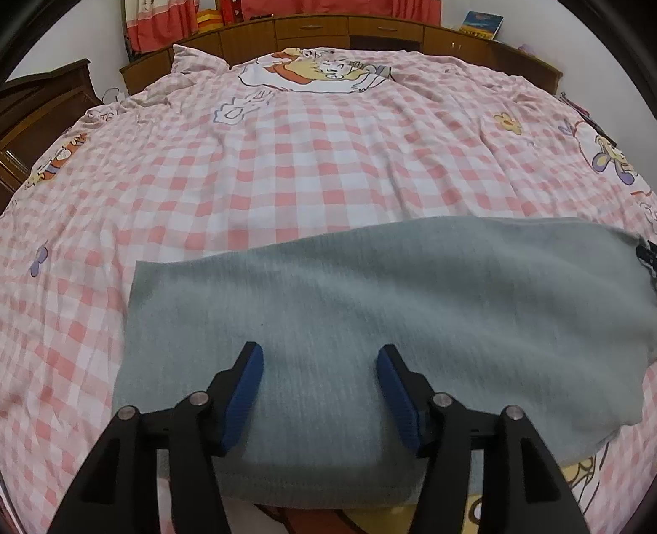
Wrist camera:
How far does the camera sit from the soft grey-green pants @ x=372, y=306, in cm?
13.4 cm
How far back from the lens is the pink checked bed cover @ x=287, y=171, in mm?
209 mm
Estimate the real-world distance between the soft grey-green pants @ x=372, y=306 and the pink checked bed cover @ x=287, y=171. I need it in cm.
14.0 cm
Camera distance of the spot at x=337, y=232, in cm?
16.2 cm
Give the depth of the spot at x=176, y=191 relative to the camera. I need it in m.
0.202 m
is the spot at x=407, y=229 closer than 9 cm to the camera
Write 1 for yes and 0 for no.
0
